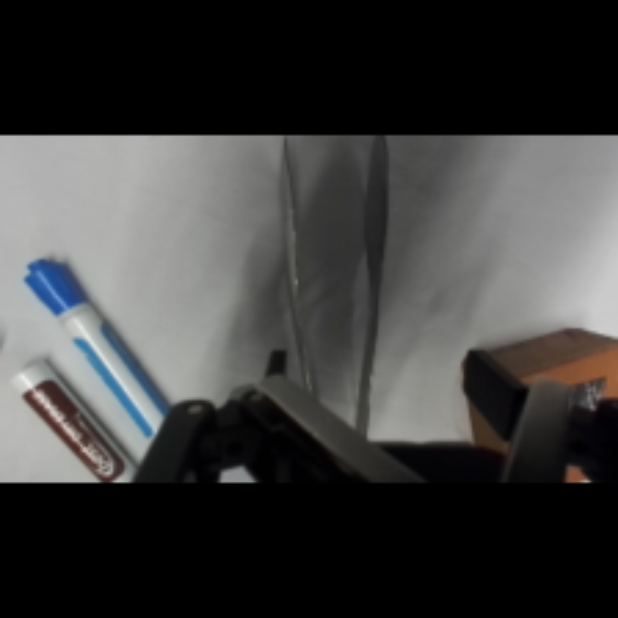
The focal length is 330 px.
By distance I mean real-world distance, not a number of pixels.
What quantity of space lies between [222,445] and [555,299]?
0.824 feet

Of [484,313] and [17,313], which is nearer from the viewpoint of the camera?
[17,313]

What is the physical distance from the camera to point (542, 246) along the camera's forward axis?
0.756 feet

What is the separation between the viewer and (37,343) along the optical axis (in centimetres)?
19.3

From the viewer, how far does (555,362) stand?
0.668 ft

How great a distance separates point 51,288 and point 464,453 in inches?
8.09

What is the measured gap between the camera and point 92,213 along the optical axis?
18.6cm

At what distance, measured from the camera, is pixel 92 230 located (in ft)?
0.613

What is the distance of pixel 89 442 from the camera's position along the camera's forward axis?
19.3 centimetres

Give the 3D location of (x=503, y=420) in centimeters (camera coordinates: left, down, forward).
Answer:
(-6.9, 3.8, 11.9)

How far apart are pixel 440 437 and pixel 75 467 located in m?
0.245

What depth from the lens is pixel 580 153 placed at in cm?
22.3

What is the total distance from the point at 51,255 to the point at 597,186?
0.348 metres

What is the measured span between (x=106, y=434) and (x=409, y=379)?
198 mm

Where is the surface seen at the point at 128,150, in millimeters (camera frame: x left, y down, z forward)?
(100, -90, 183)

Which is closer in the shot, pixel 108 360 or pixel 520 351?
pixel 108 360

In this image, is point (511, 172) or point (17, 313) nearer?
point (17, 313)

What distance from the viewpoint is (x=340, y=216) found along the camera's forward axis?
0.679 feet

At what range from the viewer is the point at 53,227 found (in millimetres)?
184

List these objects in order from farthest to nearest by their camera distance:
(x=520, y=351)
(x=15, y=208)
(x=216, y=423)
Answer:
(x=520, y=351), (x=15, y=208), (x=216, y=423)

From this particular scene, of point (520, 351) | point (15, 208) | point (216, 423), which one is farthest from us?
point (520, 351)

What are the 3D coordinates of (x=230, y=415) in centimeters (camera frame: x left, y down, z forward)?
(2.5, 3.2, 10.4)

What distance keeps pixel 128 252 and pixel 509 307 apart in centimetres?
25.0
